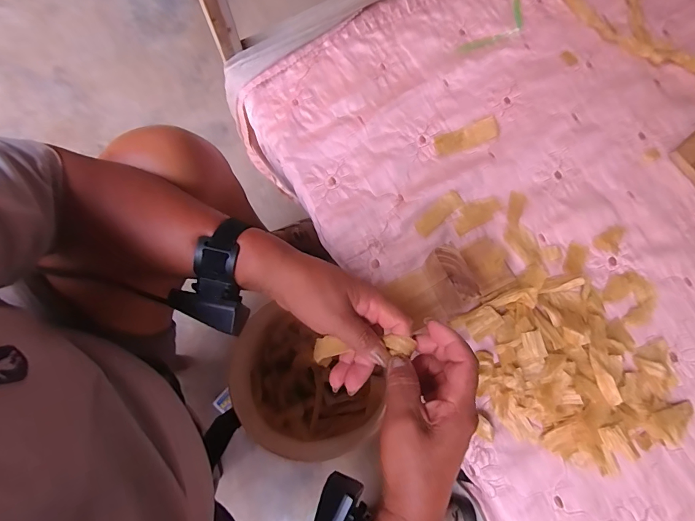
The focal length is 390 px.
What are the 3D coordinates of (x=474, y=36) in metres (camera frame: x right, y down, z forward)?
(0.193, -0.340, 0.585)

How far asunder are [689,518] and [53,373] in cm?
63.8

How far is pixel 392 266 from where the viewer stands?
0.496 meters

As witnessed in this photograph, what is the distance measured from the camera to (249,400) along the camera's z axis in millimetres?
614

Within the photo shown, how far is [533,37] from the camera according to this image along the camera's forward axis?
0.584 metres

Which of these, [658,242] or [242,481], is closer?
[658,242]

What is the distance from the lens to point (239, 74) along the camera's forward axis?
1.860ft

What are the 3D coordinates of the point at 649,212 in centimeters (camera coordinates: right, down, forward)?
(40.5, -6.4, 51.7)

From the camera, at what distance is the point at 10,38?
1051 millimetres

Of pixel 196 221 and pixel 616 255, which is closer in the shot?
pixel 196 221

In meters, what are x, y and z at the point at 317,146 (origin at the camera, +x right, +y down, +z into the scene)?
(-0.043, -0.160, 0.541)

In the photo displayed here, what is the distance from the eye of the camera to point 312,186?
52.4 cm

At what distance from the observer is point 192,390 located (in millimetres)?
791

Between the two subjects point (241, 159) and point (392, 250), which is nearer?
point (392, 250)

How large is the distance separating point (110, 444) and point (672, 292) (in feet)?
2.053

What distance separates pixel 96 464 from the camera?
0.251 metres

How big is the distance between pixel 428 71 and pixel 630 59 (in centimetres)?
29.9

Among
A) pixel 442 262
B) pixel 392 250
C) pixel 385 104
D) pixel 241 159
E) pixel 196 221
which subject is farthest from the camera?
pixel 241 159

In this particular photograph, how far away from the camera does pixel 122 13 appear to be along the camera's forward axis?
1.079 m

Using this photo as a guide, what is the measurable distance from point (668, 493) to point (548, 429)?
0.484ft

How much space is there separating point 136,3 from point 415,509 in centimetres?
136.5

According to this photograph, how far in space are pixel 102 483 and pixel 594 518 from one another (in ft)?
1.610

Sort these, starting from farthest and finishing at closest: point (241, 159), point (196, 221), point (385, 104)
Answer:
point (241, 159), point (385, 104), point (196, 221)
